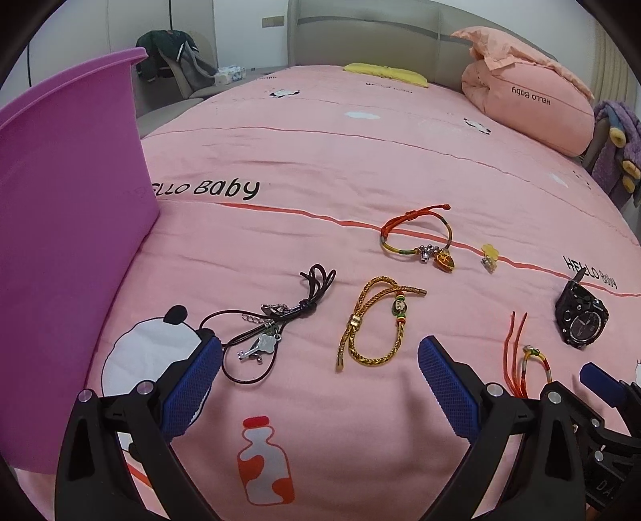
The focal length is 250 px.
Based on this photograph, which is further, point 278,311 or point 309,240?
point 309,240

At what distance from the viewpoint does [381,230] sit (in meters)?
0.208

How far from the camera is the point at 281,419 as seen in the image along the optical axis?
0.114m

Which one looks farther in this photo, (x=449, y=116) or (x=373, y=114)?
(x=449, y=116)

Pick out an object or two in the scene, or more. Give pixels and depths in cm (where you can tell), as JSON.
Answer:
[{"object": "small yellow flower charm", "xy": [490, 253], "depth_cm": 20.1}, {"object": "pink pillow", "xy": [533, 108]}, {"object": "tall purple bin", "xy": [60, 241]}, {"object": "key charm", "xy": [267, 344], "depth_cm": 14.1}, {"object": "gold braided bracelet", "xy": [375, 321]}, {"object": "black watch", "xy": [581, 321]}]

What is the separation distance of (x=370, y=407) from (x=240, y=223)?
0.180m

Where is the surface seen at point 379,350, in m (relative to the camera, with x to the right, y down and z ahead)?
(0.036, 0.050, 0.142)

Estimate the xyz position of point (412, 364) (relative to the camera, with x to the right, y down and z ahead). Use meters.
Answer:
(0.056, 0.059, 0.136)

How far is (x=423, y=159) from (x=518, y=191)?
0.180 metres

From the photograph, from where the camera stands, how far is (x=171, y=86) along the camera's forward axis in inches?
39.72

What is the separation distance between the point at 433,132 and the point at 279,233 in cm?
42.6

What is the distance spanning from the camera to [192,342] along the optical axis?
139 mm

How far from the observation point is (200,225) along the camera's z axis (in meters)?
0.211

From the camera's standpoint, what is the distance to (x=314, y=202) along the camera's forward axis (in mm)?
233

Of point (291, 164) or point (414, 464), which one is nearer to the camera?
point (414, 464)

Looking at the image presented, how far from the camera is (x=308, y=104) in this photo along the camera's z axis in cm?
49.6

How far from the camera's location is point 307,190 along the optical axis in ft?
0.809

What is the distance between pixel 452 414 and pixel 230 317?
139 mm
